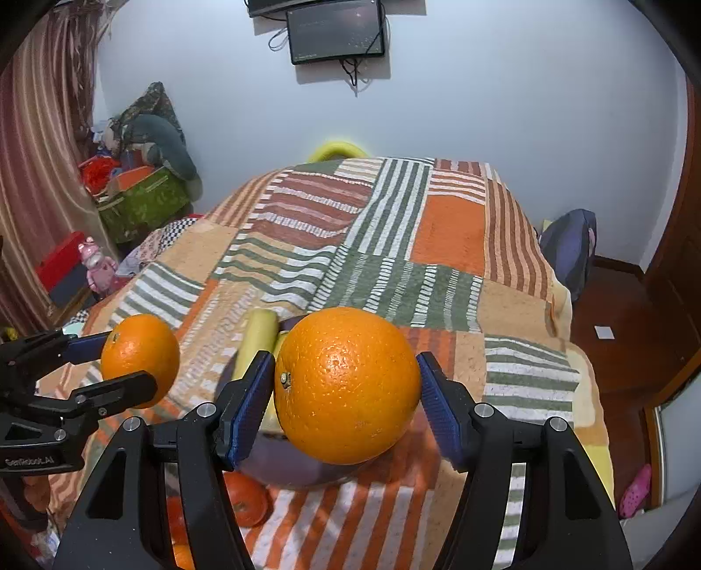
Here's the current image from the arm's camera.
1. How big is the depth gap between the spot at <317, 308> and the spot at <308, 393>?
~0.268 meters
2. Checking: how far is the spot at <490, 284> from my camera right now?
~0.349 meters
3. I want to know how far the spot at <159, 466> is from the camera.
~0.056 meters
